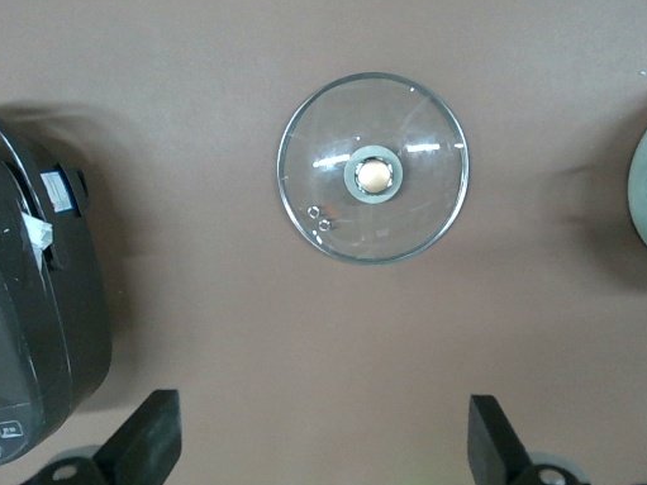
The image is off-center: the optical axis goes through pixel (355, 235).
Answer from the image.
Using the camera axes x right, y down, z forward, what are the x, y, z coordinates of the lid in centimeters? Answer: 1.8, -8.1, 58.1
